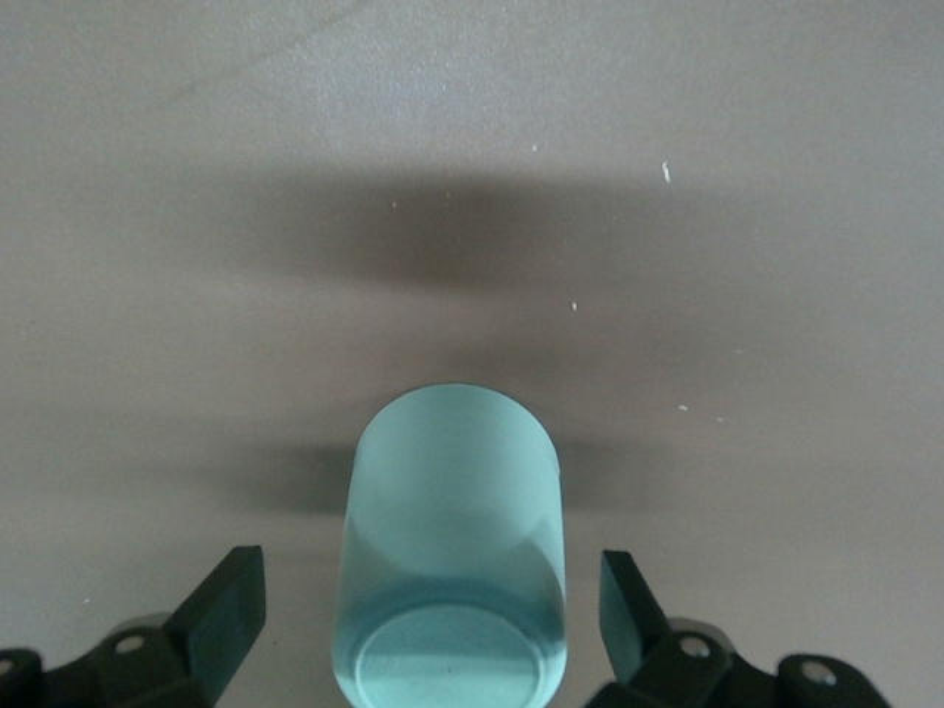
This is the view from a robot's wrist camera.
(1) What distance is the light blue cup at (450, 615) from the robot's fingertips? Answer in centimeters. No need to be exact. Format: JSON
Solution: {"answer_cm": 4}
